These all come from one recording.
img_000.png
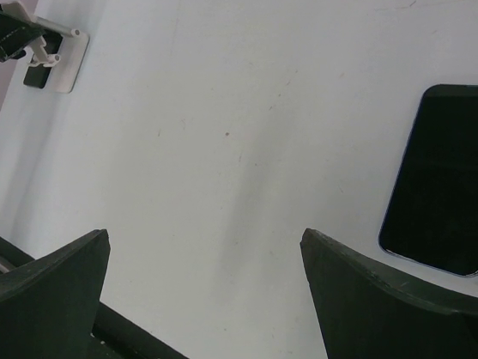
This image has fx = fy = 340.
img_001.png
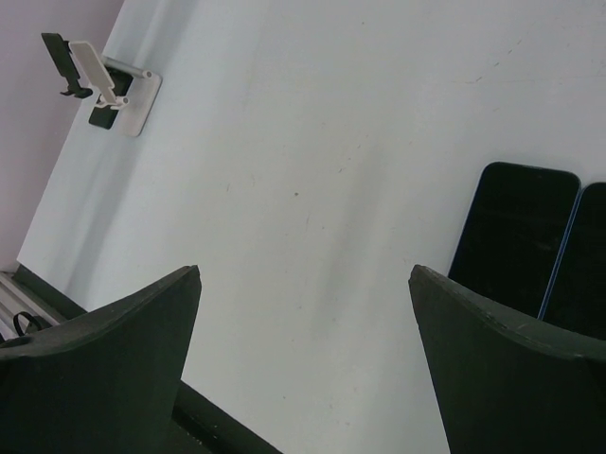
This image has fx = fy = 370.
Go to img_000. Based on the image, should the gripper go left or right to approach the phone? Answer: right
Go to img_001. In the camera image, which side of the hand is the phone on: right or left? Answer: right
